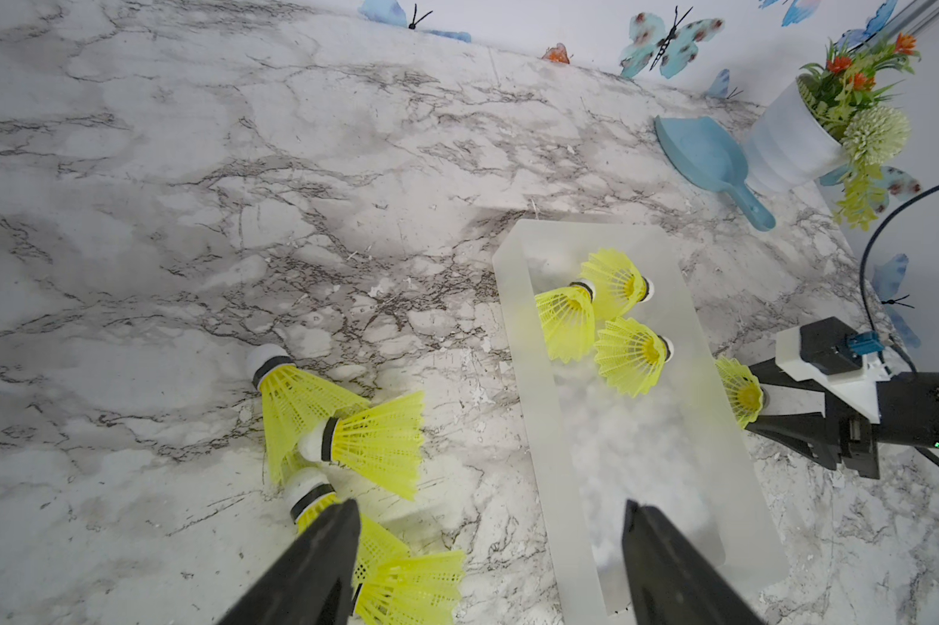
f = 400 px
Q: if the hand moves 10 centimeters straight ahead, does it still fall short of the neon yellow shuttlecock seen at 632,352
Yes or no?
A: yes
Q: if the hand moves 14 centimeters straight ahead, does it still fall short of the storage box seen at 656,448
Yes or no?
A: yes
Q: How far should you strafe to line up with the storage box seen at 656,448? No need to be exact.
A: 15 centimeters to the right
Q: In which direction and by how much should the end effector translate sideways to align with the neon yellow shuttlecock seen at 632,352? No need to be exact.
A: 13 centimeters to the right
